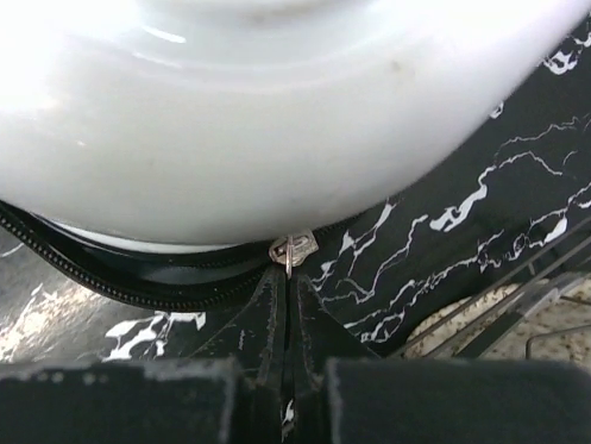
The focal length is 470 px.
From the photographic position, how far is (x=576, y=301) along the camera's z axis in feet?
0.851

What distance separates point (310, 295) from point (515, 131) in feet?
0.905

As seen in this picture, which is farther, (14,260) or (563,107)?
(563,107)

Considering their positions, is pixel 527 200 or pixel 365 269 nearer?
pixel 365 269

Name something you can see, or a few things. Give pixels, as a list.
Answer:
- white shell (268, 88)

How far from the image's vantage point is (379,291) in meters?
0.295

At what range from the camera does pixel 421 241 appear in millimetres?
306

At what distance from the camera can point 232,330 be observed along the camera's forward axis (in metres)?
0.095

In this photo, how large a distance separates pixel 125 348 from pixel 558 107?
340 mm

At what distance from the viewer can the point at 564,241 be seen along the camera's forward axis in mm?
338

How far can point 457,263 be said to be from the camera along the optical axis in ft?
1.025

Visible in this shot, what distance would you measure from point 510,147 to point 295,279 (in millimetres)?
258

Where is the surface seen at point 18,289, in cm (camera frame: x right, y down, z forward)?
(-14.3, 3.5, 23.8)

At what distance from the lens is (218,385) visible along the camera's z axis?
0.120 ft

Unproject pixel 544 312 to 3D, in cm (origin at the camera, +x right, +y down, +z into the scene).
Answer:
(14.6, 5.3, 27.1)

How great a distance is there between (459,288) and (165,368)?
0.304 meters

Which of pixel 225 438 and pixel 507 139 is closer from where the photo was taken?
pixel 225 438

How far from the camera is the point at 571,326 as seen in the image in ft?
0.850
